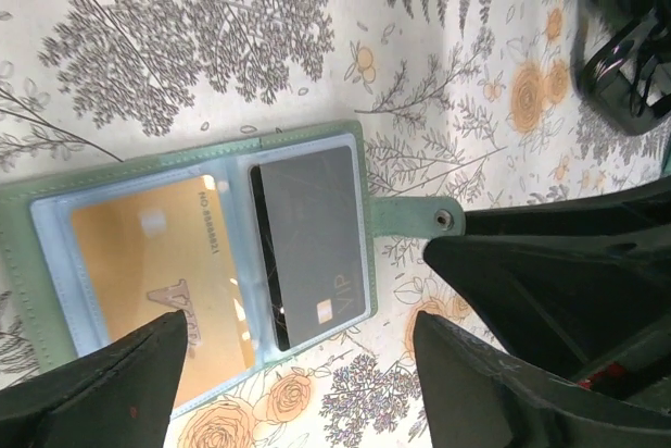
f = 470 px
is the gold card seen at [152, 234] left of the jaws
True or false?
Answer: True
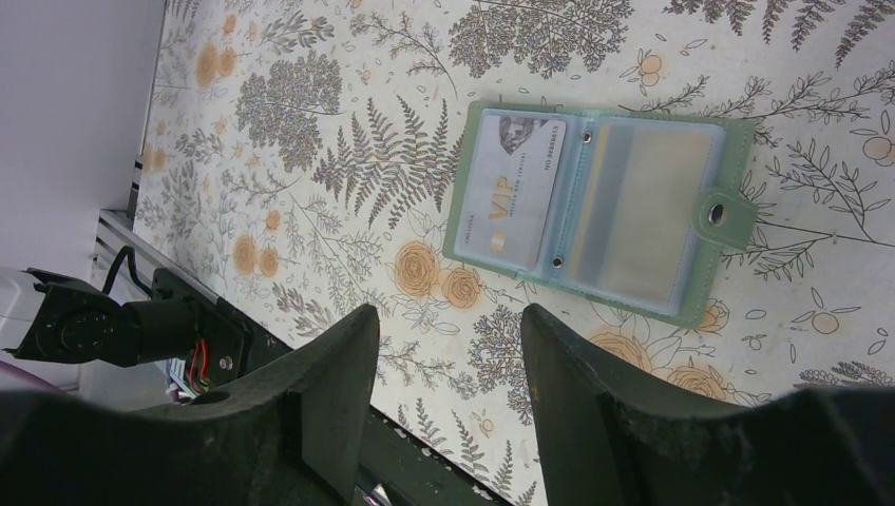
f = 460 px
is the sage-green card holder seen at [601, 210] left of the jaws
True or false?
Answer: False
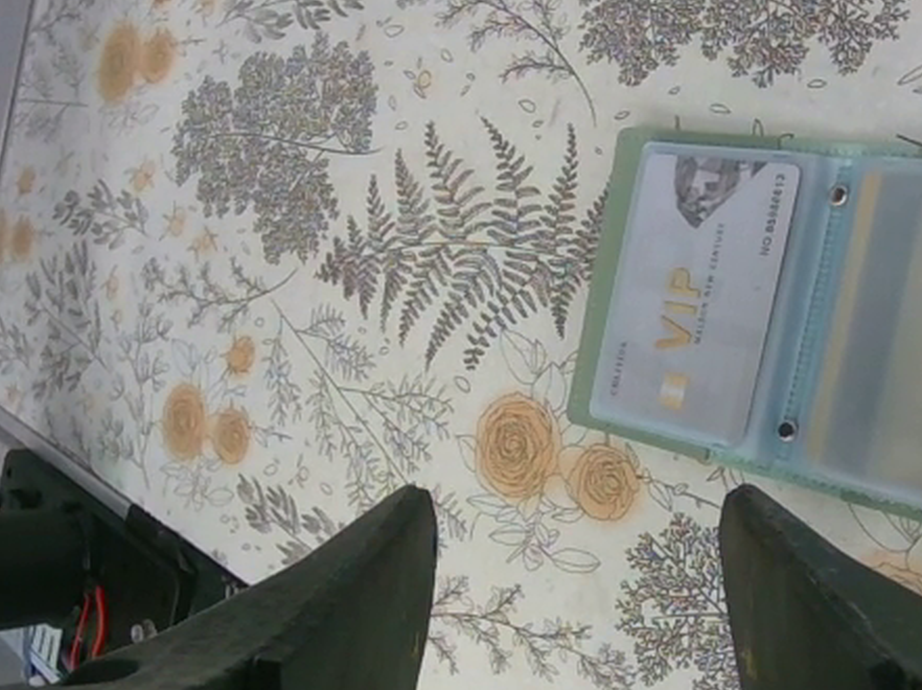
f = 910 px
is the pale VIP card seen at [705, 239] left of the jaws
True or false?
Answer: False
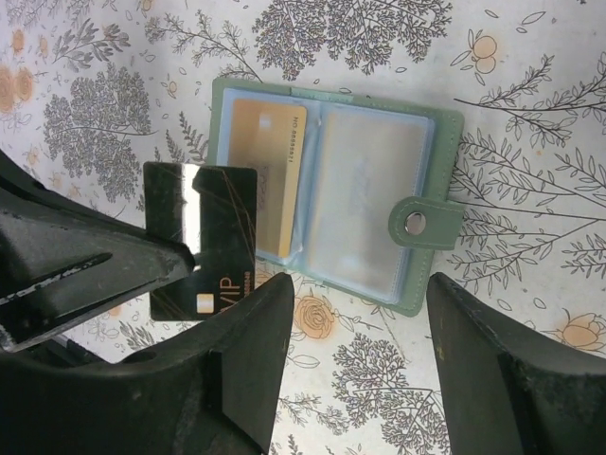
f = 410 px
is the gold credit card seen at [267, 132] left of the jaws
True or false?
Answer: True
